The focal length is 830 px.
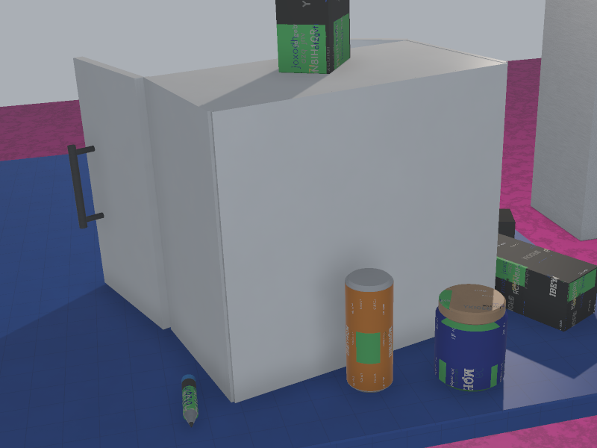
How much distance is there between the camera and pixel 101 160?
1098 mm

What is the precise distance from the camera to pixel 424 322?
1.022 meters

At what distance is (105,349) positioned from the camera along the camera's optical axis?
41.00 inches

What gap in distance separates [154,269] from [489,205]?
0.425 m

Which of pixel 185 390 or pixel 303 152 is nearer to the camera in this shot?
pixel 303 152

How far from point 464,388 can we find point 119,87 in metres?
0.535

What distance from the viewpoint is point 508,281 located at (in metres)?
1.082

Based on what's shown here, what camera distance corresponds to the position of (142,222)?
1.041 m

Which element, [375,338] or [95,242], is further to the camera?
[95,242]

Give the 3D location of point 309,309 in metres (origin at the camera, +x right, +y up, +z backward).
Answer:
(0.012, -0.096, -0.929)

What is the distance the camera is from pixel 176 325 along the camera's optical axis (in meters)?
1.054

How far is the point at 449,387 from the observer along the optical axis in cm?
93.4

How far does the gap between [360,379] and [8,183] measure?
40.05 inches

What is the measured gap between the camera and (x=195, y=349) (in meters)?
1.003

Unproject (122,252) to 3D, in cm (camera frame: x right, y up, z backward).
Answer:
(-23.9, -3.9, -112.3)

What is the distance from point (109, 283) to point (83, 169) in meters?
0.592

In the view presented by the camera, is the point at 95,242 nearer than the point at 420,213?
No
